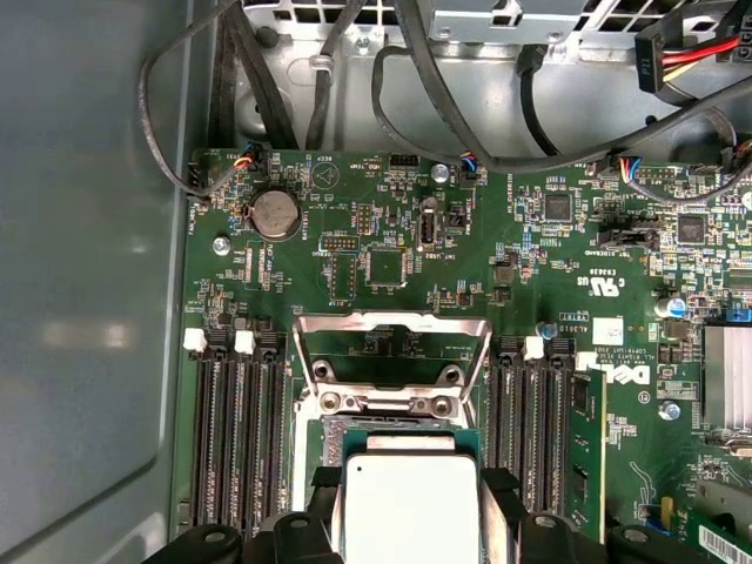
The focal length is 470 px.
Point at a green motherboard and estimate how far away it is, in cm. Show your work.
Location: (593, 287)
Endpoints: (186, 341), (703, 349)
Size in pixels = √((703 - 186)² + (349 - 341)²) = 517 px
Real size ≈ 21.7 cm
Depth = focal length · real size / size in pixels = 470 · 21.7 / 517 = 19.7 cm
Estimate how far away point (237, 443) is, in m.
0.196
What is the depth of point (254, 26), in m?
0.218
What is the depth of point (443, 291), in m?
0.201
